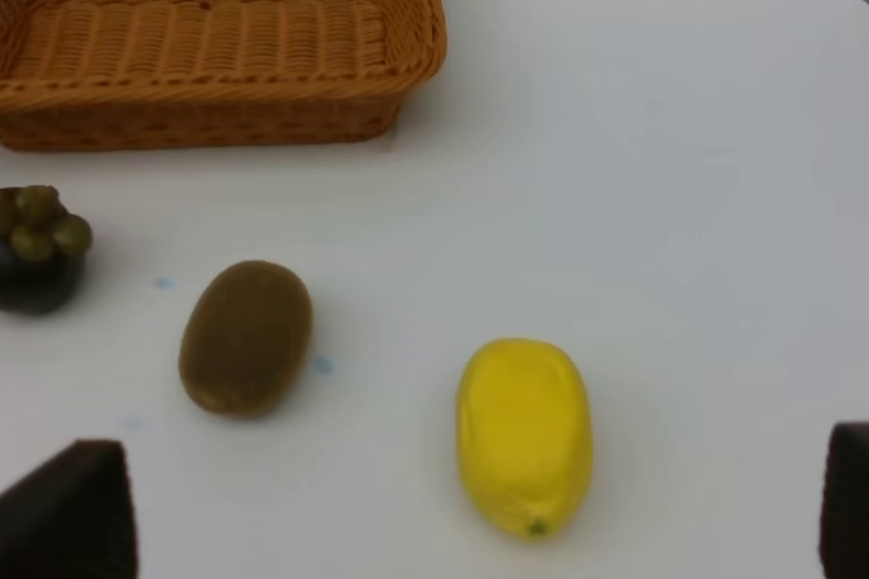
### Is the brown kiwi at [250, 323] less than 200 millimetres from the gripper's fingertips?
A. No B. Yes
A

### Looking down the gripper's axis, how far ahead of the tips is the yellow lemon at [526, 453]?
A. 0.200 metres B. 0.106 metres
A

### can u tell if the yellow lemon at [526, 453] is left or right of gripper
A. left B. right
B

